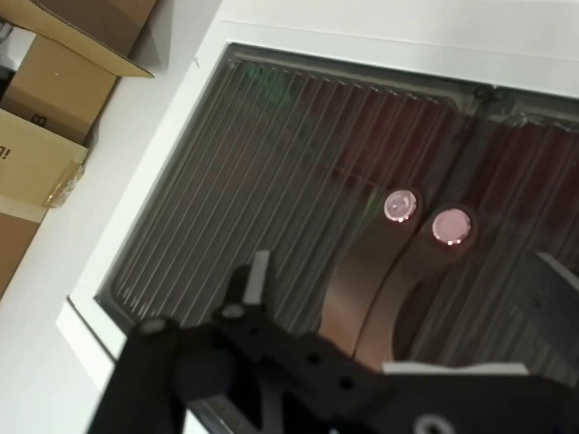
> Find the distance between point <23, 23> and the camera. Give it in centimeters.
Approximately 89.6 centimeters.
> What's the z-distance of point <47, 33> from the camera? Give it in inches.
Close to 34.5 inches.
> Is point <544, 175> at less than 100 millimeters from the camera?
nope
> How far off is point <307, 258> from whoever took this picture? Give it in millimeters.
It's about 217 millimeters away.
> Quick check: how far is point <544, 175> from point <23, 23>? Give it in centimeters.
It's about 102.3 centimeters.
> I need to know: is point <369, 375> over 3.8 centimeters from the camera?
yep
